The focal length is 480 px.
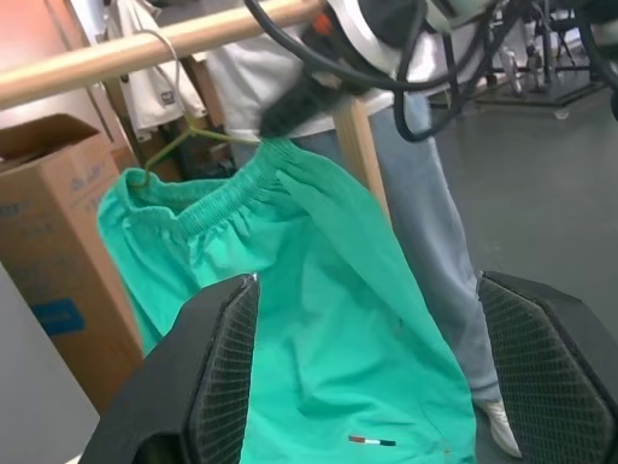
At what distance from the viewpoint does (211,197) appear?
38.4cm

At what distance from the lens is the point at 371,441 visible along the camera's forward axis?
1.174ft

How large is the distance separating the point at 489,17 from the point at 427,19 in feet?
0.103

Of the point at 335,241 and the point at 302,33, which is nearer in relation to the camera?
the point at 302,33

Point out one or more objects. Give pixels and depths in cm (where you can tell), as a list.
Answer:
- small striped label [370,441]: 35.8 cm
- thin grey-green wire hanger [180,136]
- teal-green cloth shorts [306,352]: 38.7 cm
- pale wooden rail [127,58]

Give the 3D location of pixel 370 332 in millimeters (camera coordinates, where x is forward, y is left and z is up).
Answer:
(387, -51, -82)

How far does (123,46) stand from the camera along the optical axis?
0.276 metres

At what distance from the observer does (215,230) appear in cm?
38.7

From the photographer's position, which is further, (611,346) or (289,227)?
(289,227)

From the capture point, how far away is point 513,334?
0.284ft

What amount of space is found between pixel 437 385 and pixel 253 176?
0.723 ft

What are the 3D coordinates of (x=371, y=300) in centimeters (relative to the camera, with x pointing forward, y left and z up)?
(38.8, -5.2, -5.7)

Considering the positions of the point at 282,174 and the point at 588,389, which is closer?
the point at 588,389

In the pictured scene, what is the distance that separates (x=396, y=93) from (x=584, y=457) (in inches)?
9.17

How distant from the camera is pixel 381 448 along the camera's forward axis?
353mm

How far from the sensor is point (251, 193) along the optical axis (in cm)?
38.2

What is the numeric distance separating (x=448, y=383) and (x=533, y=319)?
316 mm

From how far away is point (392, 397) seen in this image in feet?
1.232
